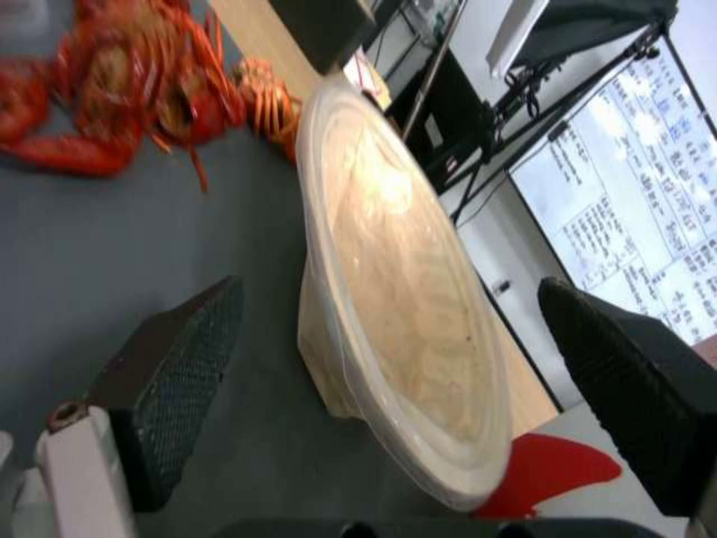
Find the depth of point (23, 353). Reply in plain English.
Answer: The depth is 4.2 inches.
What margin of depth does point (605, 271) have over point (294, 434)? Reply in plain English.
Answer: Approximately 80.1 inches.
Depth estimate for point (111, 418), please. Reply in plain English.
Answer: It's roughly 2.7 inches from the lens.
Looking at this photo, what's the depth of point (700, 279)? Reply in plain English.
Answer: The camera is 81.8 inches from point (700, 279).
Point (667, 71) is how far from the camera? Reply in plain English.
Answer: About 72.2 inches from the camera.
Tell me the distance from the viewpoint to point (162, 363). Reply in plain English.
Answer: Depth: 3.1 inches.
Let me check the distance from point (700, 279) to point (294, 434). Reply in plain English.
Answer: Straight line: 109.4 inches.
